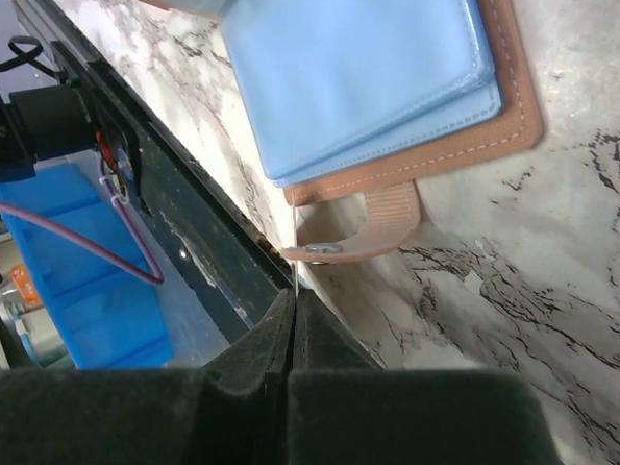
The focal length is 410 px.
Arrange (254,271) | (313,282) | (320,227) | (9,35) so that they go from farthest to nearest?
(9,35) > (254,271) > (313,282) > (320,227)

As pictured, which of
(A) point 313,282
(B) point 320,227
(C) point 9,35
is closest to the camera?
(B) point 320,227

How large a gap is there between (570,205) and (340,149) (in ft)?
0.210

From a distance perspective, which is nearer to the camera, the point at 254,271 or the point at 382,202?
the point at 382,202

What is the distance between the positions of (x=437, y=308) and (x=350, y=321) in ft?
0.179

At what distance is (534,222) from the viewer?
3.91 inches

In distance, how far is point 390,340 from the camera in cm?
16.5

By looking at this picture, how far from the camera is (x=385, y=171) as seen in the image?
125 millimetres

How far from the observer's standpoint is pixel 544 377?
0.113m

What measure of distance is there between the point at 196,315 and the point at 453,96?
35.2 centimetres

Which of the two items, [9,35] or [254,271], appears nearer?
[254,271]

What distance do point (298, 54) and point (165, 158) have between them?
0.211 meters

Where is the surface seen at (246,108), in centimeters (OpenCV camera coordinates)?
(-2.4, -4.7, 15.8)

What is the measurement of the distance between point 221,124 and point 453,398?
20.1 centimetres

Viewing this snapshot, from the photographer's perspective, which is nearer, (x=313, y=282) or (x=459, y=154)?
(x=459, y=154)

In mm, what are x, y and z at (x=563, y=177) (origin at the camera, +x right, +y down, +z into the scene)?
(57, -12, 90)

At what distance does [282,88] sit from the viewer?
0.137 metres

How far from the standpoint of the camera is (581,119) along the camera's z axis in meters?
0.083

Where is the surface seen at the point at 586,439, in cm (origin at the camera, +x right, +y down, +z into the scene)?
(7.7, 5.7, 11.0)

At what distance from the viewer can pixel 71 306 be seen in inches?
17.58

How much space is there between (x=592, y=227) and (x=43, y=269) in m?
0.489

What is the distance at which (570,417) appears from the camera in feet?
0.365

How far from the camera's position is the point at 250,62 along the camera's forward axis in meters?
0.146
